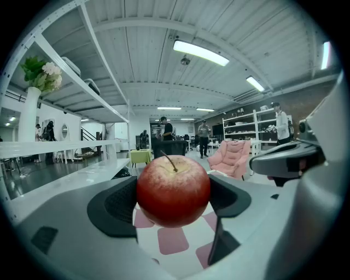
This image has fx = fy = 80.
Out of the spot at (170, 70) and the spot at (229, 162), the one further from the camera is the spot at (170, 70).
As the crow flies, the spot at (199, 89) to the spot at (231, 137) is 11ft.
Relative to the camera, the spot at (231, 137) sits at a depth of 14ft.
